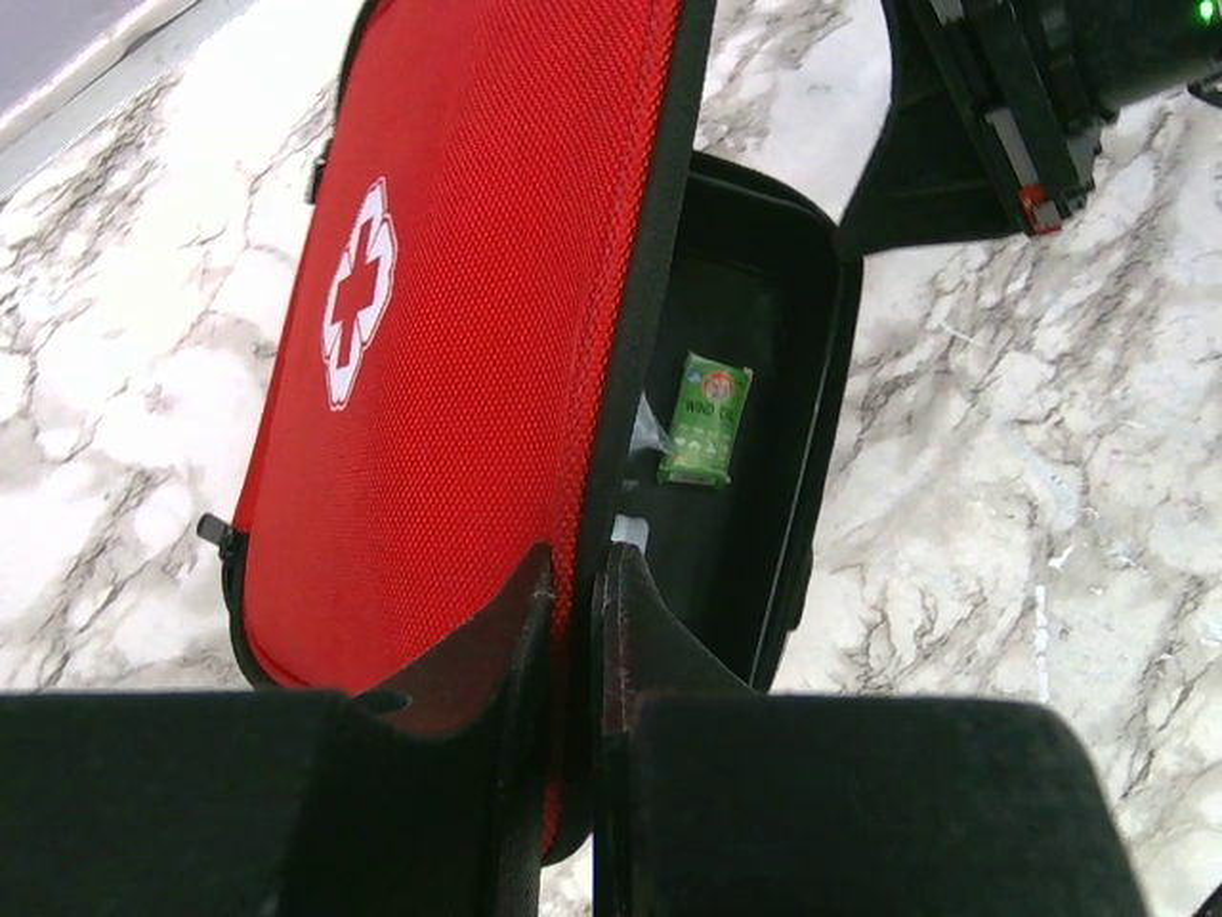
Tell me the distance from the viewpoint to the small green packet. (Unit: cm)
36.8 cm
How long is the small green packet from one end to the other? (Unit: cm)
6.1 cm
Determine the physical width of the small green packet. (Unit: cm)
3.3 cm
